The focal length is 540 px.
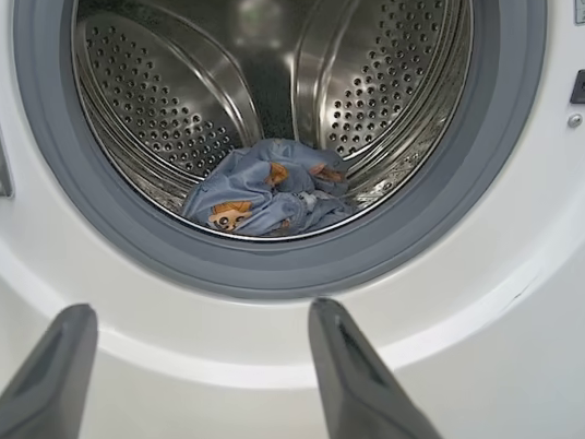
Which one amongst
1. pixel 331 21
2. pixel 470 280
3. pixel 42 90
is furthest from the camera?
pixel 331 21

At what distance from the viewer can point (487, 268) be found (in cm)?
41.2

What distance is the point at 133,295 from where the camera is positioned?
400 mm

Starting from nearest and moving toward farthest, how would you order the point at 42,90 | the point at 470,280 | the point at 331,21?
1. the point at 42,90
2. the point at 470,280
3. the point at 331,21

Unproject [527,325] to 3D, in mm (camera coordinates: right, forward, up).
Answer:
(174, 424, -81)

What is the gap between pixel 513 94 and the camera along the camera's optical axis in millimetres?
350

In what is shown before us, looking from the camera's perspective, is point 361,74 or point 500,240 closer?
point 500,240

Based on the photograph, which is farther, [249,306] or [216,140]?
[216,140]

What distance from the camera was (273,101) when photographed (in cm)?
68.7

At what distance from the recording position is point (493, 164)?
1.225 feet

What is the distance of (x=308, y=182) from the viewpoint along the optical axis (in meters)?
0.539

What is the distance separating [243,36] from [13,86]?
1.250ft

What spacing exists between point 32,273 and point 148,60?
1.137ft

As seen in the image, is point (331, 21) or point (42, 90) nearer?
point (42, 90)

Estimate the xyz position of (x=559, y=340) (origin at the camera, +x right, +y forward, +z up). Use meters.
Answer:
(0.202, 0.433, -0.093)

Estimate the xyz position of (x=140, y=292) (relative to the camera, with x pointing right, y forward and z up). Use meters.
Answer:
(-0.118, 0.399, -0.057)

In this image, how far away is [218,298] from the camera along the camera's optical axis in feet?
1.352

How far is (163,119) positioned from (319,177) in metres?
0.235

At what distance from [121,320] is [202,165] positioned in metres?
0.322

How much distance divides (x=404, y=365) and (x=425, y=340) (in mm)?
26

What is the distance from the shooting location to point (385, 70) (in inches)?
26.68

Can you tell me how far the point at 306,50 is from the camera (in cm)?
66.3

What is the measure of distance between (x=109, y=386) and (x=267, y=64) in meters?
0.430
